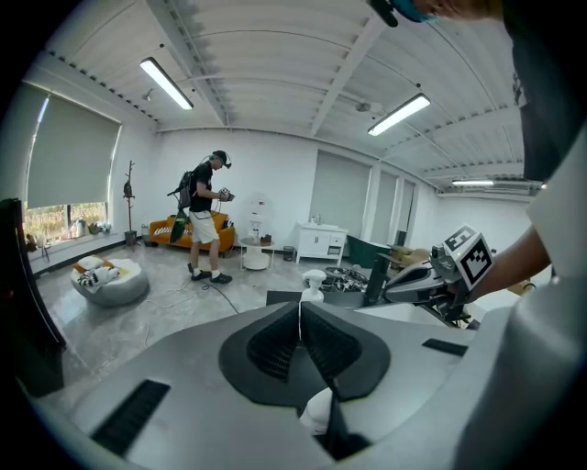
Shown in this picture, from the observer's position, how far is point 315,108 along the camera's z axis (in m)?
1.971

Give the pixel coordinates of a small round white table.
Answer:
(255, 253)

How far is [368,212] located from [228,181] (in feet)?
11.488

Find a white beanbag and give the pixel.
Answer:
[112,285]

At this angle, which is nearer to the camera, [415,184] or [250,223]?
[250,223]

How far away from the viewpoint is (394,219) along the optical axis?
3625mm

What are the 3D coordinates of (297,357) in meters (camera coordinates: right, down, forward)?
(0.002, 0.255, 0.232)

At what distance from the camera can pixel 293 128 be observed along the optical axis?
8.615 ft

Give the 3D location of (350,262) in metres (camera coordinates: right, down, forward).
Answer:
(1.306, 0.688, 3.188)

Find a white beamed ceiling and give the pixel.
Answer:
[274, 55]

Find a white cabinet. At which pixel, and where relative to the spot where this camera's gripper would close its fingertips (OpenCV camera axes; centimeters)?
(319, 241), offset (47.0, 10.0, 274.0)

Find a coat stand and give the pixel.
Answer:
(129, 198)

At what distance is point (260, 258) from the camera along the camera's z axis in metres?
2.362

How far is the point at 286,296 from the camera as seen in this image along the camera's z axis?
0.459 meters

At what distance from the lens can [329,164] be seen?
3.125m

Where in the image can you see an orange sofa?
[161, 229]

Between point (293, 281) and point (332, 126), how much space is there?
311.5 centimetres

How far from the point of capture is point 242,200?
2.907m

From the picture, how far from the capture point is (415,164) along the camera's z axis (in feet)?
9.899

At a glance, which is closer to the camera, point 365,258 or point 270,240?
point 270,240

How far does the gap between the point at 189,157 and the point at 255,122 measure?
1.708 m

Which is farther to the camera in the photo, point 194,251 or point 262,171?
point 262,171

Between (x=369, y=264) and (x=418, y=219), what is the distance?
2726mm
